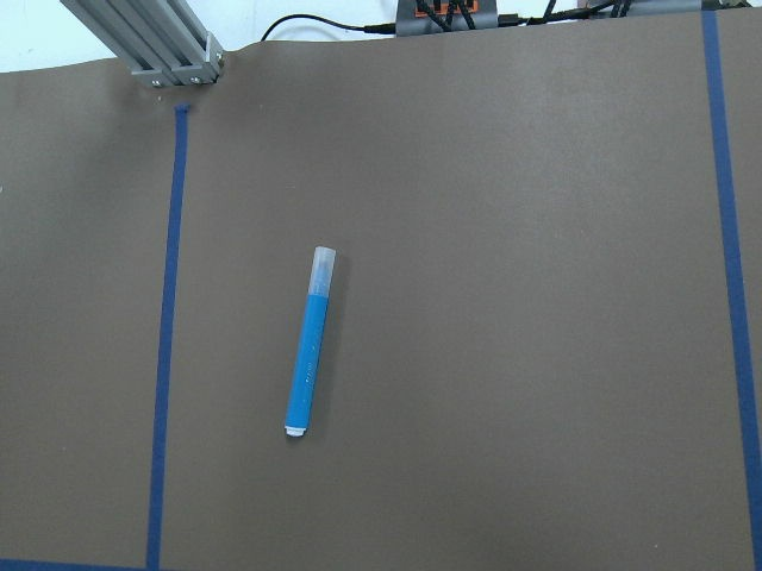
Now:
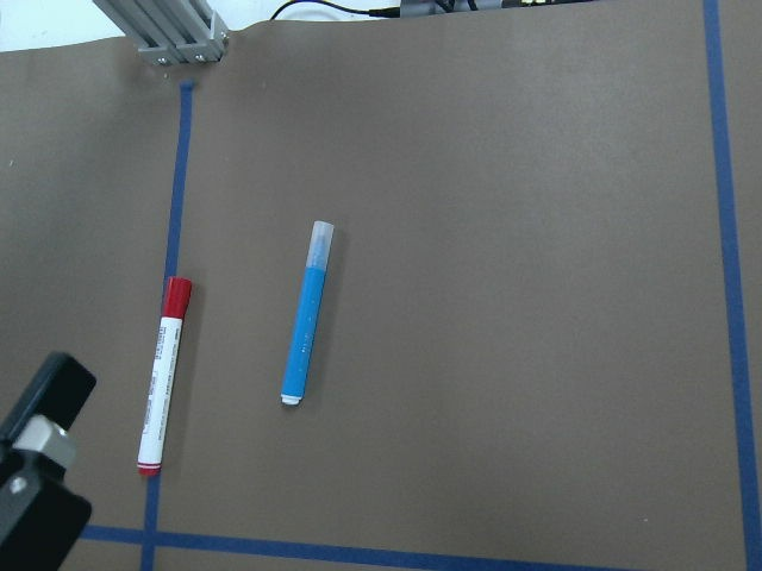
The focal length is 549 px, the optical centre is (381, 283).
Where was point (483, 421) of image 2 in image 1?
[493, 449]
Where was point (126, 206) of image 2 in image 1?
[121, 233]
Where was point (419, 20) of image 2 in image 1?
[418, 40]
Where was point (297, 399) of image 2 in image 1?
[301, 430]
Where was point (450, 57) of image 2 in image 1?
[449, 78]
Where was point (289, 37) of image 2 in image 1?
[286, 58]
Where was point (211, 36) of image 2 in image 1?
[206, 58]
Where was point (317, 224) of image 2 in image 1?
[318, 250]
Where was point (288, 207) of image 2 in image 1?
[288, 232]
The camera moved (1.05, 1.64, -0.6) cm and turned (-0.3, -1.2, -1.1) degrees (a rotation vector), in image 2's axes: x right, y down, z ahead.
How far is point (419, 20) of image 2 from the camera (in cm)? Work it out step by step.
Match in image 1: (418, 40)
Lens distortion: small
Corrected for the turn = (418, 40) rotated by (0.3, 1.2, 1.1) degrees = (434, 37)
Shift in y = 37 − 20 = 17 px
Pixels from centre = 37 − 283 = -246 px
Depth = (focal length × move down − pixels from centre × move ahead) / shift = (549 × 1.64 − (-246) × (-0.6)) / 17 = (900.36 − 147.6) / 17 = 752.76 / 17 = 44.3 cm
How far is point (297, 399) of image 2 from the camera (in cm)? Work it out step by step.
Match in image 1: (301, 430)
Lens distortion: small
Corrected for the turn = (301, 430) rotated by (0.3, 1.2, 1.1) degrees = (310, 425)
Shift in y = 425 − 399 = 26 px
Pixels from centre = 425 − 283 = 142 px
Depth = (focal length × move down − pixels from centre × move ahead) / shift = (549 × 1.64 − 142 × (-0.6)) / 26 = (900.36 − (-85.2)) / 26 = 985.56 / 26 = 37.9 cm
